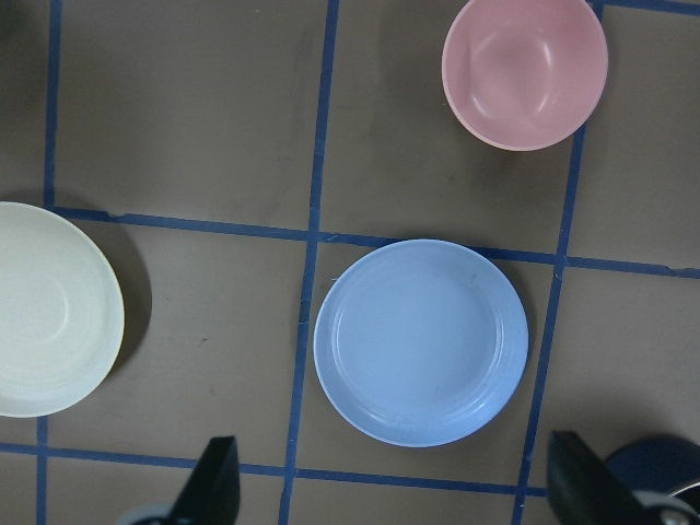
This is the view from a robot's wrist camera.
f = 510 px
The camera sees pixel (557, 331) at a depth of 0.500 metres.
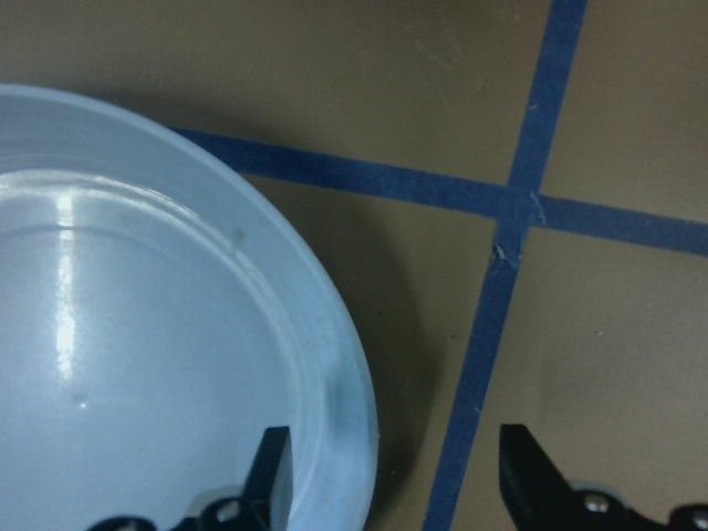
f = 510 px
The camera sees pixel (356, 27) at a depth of 0.145 metres.
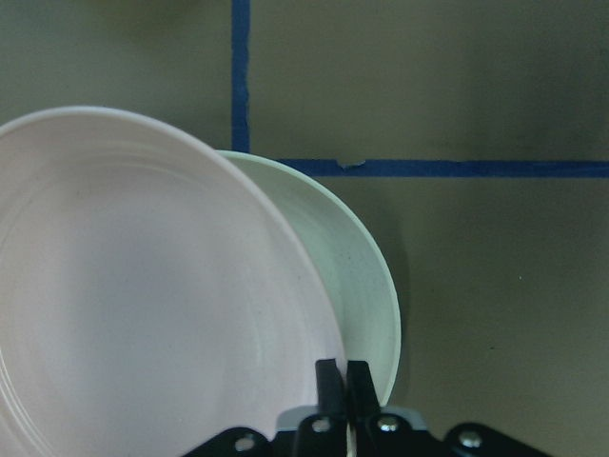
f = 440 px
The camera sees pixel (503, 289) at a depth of 0.267 metres.
